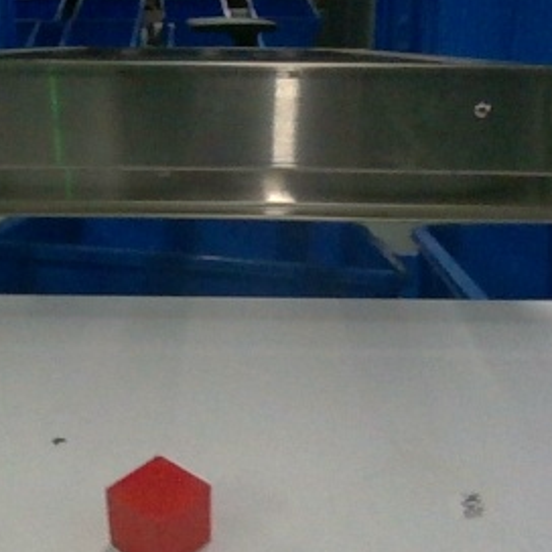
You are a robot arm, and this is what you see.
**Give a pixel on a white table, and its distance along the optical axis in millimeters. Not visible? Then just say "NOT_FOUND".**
(396, 425), 474 mm

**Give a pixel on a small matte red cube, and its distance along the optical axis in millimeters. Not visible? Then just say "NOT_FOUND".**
(157, 514), 358 mm

